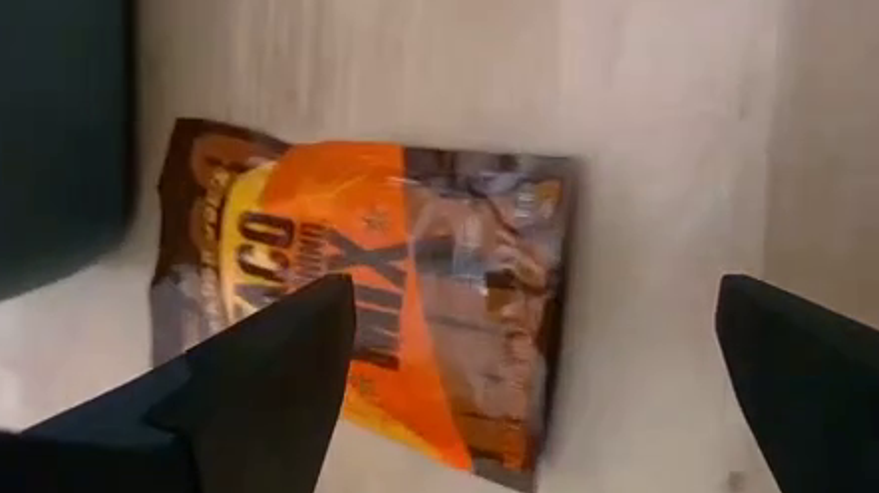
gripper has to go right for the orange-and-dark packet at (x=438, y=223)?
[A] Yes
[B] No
[B] No
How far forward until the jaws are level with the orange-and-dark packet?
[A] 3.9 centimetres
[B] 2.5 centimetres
[A] 3.9 centimetres
